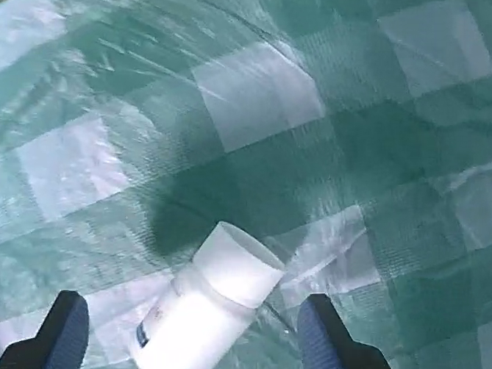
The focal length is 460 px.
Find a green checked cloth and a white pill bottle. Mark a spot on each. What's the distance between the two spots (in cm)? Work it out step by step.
Green checked cloth: pixel (483, 92), depth: about 12.5 cm
White pill bottle: pixel (209, 305), depth: about 12.0 cm
Gap in the image plane: about 11.2 cm
Depth gap = 12.5 - 12.0 = 0.5 cm
Total distance = sqrt(gap in the image plane^2 + depth gap^2) = sqrt(11.2^2 + 0.5^2) = 11.2 cm
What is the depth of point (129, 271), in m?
0.15
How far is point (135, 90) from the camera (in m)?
0.15
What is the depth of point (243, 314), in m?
0.12
